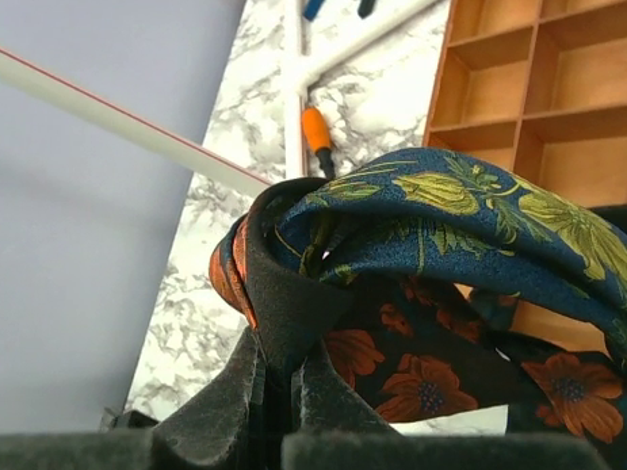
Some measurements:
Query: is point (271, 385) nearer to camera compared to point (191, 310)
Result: yes
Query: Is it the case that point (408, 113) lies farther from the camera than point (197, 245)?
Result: no
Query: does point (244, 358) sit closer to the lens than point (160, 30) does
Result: yes
